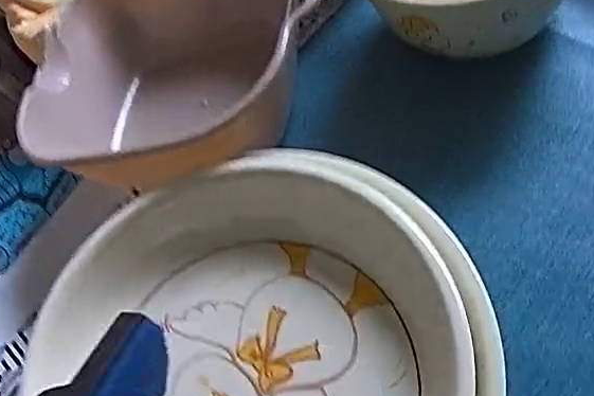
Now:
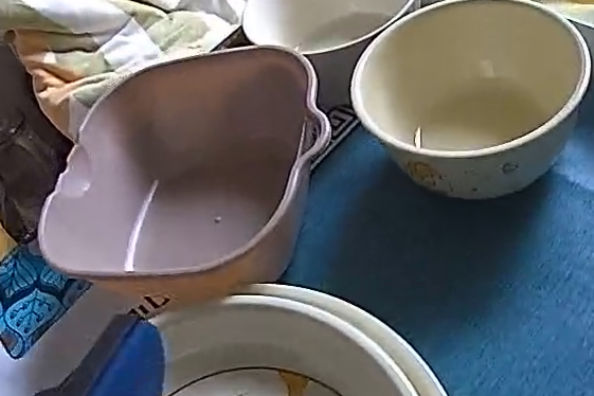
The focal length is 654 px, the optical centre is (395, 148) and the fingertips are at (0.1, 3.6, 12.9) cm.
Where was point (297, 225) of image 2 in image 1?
[290, 89]
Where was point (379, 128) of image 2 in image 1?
out of view
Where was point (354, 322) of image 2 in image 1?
[360, 178]
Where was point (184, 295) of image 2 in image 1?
[174, 171]
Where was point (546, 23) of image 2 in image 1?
out of view
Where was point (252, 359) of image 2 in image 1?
[249, 233]
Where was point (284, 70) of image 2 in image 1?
out of view
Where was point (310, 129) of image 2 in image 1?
out of view
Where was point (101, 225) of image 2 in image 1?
[83, 117]
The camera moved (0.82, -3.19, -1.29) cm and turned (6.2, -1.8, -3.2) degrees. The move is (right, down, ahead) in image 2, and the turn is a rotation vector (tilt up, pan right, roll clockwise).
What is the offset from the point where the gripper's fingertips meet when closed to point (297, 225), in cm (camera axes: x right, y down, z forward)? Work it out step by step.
Match in image 1: (290, 89)
Lens distortion: small
Corrected for the turn = (290, 89) rotated by (-6.2, 1.8, 3.2) degrees = (313, 155)
Parallax in y = 155 - 225 = -70 px
Pixels from centre = 155 - 148 = 7 px
Depth = (focal length · move down - pixels from centre · move ahead) / parallax = (654 · (-3.19) - 7 · (-1.29)) / (-70) = (-2086.26 - (-9.03)) / (-70) = -2077.23 / (-70) = 29.7 cm
Right of the camera = (x - centre x) · depth / focal length = (297 - 395) · 29.7 / 654 = -4.5 cm
Down from the camera = (y - centre y) · depth / focal length = (225 - 148) · 29.7 / 654 = 3.5 cm
From the fingertips = (right, down, depth) - fingertips = (-4.5, 3.5, 29.7) - (0.1, 3.6, 12.9) = (-4.6, -0.1, 16.8) cm
Between the fingers? no
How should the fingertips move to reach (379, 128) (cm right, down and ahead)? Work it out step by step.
Match in image 1: out of view, so can't triangulate
Depth by eye ≈ 31.8 cm
Right of the camera = (x - centre x) · depth / focal length = (379 - 395) · 31.8 / 654 = -0.8 cm
Down from the camera = (y - centre y) · depth / focal length = (128 - 148) · 31.8 / 654 = -1.0 cm
From the fingertips = (right, down, depth) - fingertips = (-0.8, -1.0, 31.8) - (0.1, 3.6, 12.9) = (-0.9, -4.6, 18.9) cm
Between the fingers? no
